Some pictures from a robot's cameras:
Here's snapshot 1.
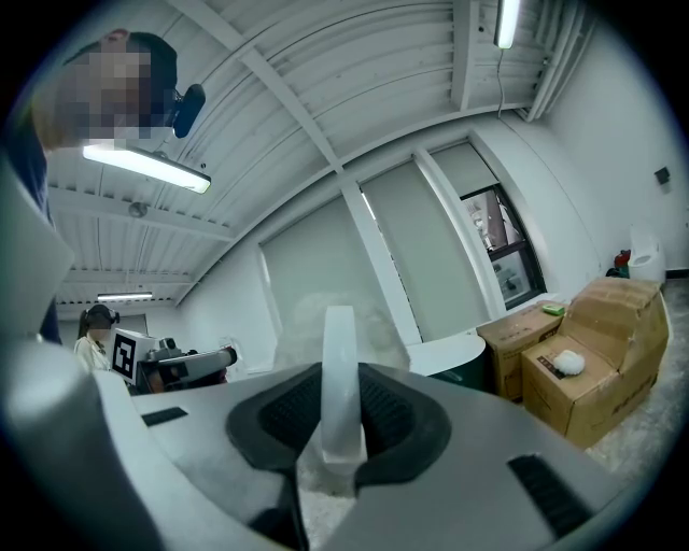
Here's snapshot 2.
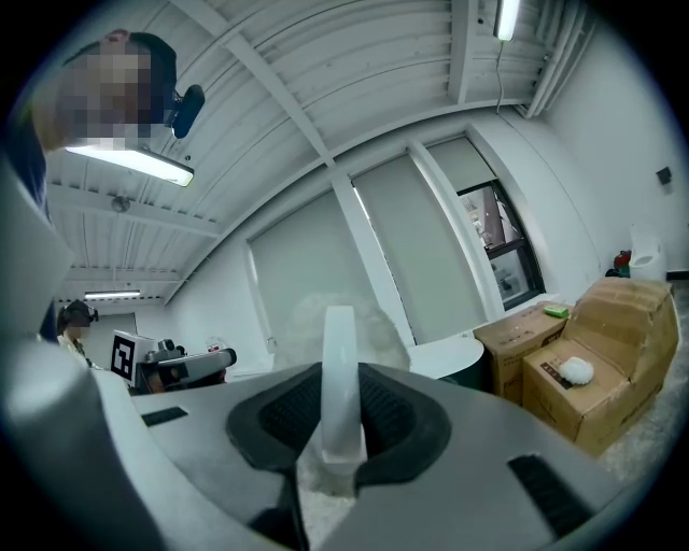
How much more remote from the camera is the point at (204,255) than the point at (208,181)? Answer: Approx. 0.87 m.
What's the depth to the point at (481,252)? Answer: Approx. 1.17 m.
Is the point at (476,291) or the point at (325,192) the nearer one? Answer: The point at (476,291).
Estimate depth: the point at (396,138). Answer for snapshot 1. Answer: Approx. 1.50 m.
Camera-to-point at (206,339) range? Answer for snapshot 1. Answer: Approx. 2.69 m.
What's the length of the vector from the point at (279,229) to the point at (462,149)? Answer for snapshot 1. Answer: Approx. 2.65 m.
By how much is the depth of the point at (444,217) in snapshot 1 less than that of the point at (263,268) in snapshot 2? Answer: 0.55 m.
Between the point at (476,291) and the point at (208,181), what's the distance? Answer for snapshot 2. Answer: Approx. 2.99 m.
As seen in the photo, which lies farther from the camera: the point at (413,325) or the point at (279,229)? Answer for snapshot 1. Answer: The point at (279,229).
